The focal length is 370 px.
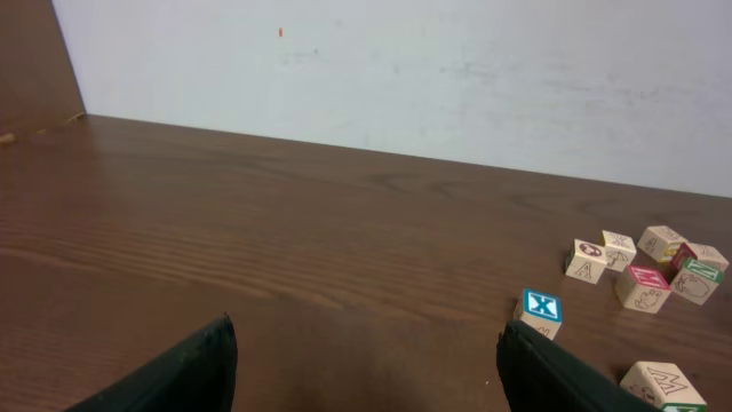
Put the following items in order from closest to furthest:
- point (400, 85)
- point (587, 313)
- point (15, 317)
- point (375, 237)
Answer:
point (15, 317)
point (587, 313)
point (375, 237)
point (400, 85)

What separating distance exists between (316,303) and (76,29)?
608 mm

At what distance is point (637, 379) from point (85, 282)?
17.51 inches

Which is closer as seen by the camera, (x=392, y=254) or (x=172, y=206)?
(x=392, y=254)

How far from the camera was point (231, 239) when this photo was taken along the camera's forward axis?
1.270 feet

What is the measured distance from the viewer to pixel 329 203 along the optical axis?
1.533 ft

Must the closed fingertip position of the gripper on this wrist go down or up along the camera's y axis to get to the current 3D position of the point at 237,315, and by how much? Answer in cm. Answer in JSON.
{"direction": "down", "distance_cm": 5.6}

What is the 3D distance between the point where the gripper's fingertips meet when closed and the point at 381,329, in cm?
22.1

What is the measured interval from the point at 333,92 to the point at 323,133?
0.232 feet

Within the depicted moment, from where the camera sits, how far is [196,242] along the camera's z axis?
380 millimetres

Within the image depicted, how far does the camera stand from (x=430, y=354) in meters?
0.289

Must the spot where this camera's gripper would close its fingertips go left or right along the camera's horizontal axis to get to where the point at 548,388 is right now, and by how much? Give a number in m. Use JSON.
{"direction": "right", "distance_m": 0.036}

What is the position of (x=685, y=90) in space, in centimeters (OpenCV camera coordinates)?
(44.7, -16.3, 52.0)

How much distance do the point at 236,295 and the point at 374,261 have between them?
5.32 inches

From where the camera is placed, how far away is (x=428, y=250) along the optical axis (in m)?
0.404

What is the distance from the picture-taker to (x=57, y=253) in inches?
13.65

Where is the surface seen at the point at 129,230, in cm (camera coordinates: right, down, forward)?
(-25.0, 2.5, 38.5)

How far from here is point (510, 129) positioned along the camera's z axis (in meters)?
0.577

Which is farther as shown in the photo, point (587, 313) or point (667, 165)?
point (667, 165)

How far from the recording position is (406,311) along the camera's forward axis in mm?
324

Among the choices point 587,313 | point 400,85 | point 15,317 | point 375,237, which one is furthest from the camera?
point 400,85

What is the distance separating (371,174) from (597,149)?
1.172ft

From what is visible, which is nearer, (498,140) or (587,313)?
(587,313)

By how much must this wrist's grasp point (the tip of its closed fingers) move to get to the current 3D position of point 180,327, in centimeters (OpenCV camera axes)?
(-14.7, 6.1, 19.3)

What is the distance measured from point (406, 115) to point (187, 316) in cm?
42.3

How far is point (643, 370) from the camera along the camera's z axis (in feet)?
0.846

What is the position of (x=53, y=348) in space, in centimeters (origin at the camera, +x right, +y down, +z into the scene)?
(-22.6, 10.1, 26.3)
